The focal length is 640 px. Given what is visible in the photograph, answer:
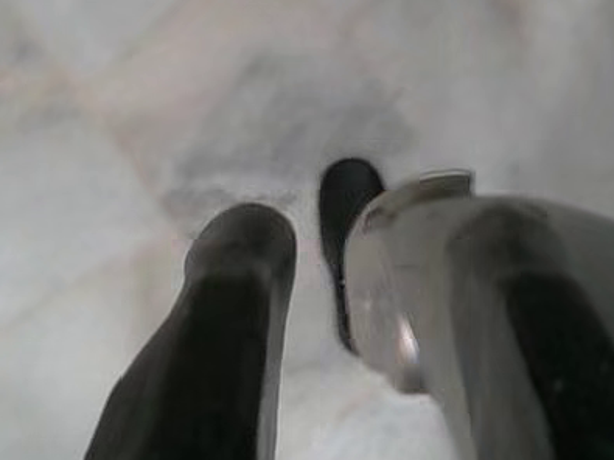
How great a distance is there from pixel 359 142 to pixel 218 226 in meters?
0.506

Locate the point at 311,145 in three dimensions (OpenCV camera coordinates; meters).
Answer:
(0.004, -0.080, 0.596)

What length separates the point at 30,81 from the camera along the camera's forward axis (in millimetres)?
594

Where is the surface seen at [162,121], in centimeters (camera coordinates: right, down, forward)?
(-13.6, -10.2, 59.7)

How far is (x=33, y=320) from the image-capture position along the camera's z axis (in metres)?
0.610

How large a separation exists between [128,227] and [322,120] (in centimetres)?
20.9

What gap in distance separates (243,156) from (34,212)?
0.203 metres

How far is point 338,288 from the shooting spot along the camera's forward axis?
61.5 cm

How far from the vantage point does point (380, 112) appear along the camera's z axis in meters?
0.591

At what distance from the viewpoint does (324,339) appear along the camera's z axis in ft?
2.006

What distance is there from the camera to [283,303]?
8.6 cm

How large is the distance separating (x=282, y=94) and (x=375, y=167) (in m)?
0.111

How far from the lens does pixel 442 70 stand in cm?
58.9

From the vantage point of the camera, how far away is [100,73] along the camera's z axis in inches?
23.37

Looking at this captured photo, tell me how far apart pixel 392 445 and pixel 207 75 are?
39.6 centimetres

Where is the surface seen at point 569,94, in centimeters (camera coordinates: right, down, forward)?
(24.9, -12.9, 59.0)

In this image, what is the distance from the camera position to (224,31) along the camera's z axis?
1.939 ft

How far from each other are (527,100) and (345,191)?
0.194m
